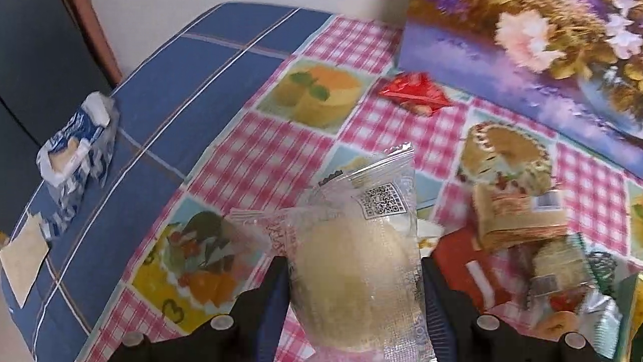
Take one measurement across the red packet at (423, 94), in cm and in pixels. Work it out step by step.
Actual span ≈ 6.0 cm
Edge pixels: (394, 78), (445, 106)
Span in pixels = √((445 − 394)² + (106 − 78)²) = 58 px
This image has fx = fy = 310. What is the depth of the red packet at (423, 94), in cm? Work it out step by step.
Depth = focal length × actual span ÷ span in pixels = 310 × 6.0 ÷ 58 = 32.1 cm
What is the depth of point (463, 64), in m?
0.343
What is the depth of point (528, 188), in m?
0.291
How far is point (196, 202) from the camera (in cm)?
29.3
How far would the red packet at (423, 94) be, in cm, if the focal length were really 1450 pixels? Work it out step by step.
Depth = focal length × actual span ÷ span in pixels = 1450 × 6.0 ÷ 58 = 150.0 cm
